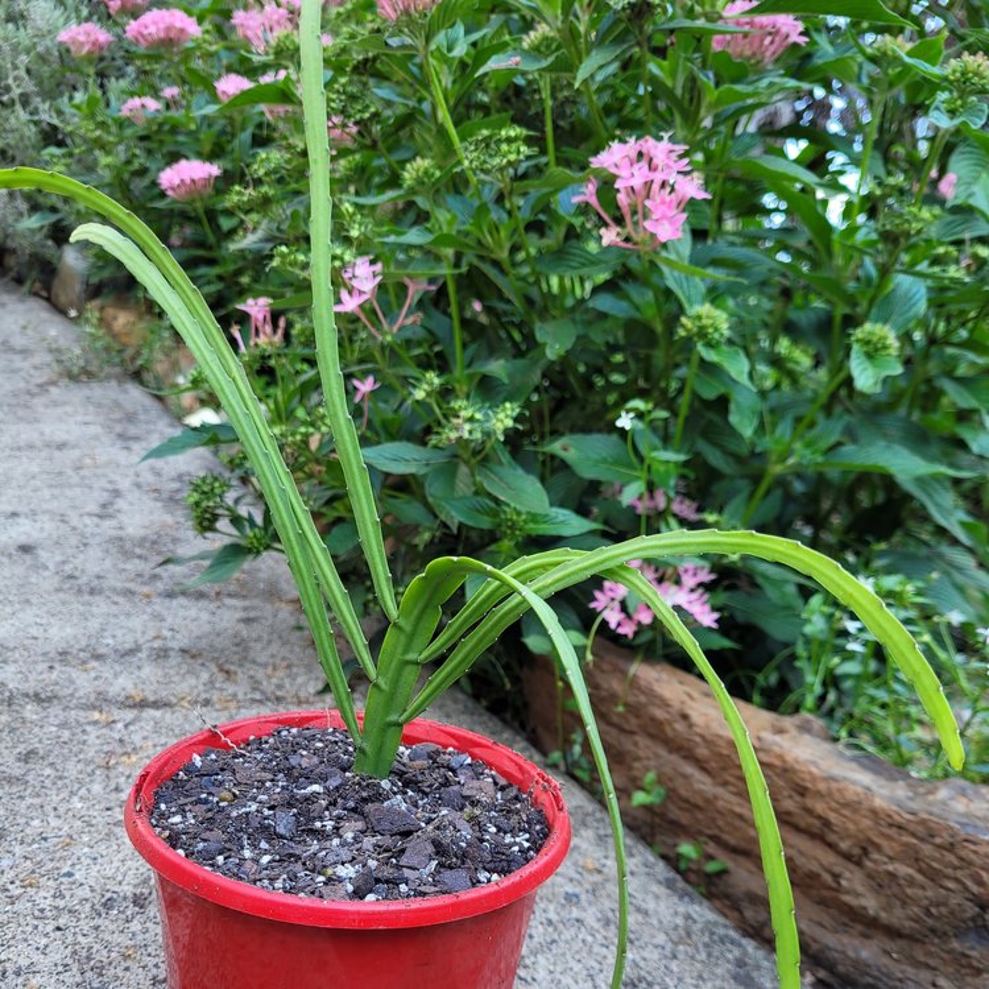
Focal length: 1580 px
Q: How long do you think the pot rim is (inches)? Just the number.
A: 5.4
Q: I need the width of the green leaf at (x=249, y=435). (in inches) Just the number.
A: 0.4
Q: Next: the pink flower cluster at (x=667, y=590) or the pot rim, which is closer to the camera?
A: pot rim
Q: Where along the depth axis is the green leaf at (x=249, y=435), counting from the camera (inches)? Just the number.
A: 21.0
